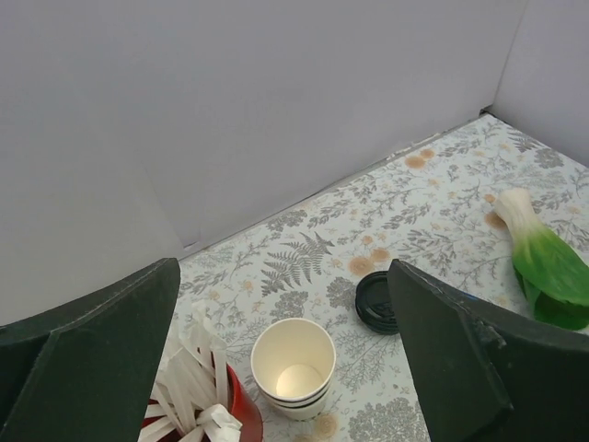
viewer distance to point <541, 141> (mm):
795
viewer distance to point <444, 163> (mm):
752
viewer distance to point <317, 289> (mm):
590
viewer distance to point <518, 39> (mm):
751
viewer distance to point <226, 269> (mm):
637
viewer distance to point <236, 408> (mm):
352
